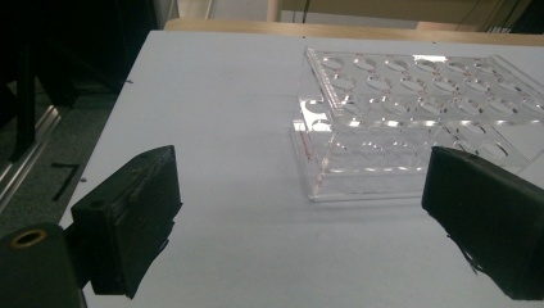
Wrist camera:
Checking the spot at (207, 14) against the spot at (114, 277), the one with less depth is the spot at (114, 277).
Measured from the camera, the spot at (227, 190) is 19.3 centimetres away.
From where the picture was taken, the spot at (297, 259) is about 16.3 centimetres away.
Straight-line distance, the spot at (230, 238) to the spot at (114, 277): 10.9 centimetres.
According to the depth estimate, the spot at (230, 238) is 16.8 centimetres from the camera.
